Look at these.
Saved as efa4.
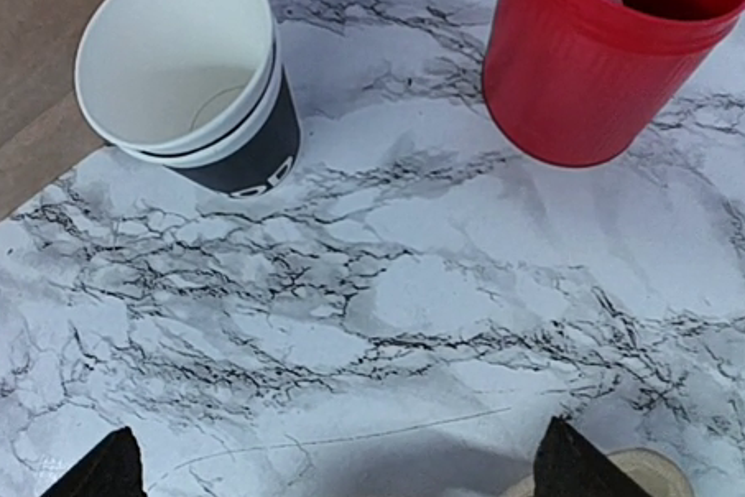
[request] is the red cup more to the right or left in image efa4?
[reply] Right
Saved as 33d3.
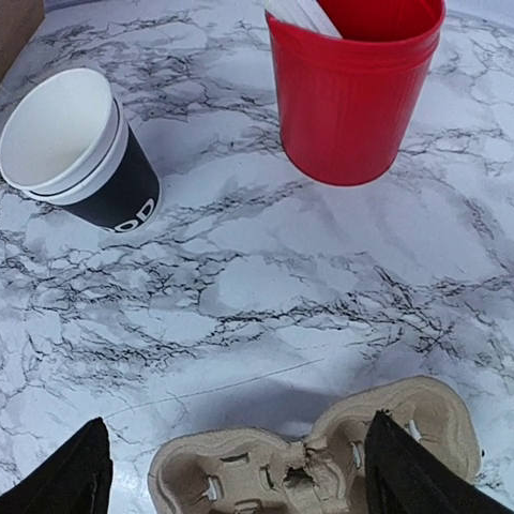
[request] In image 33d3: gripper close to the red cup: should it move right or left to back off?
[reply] Left
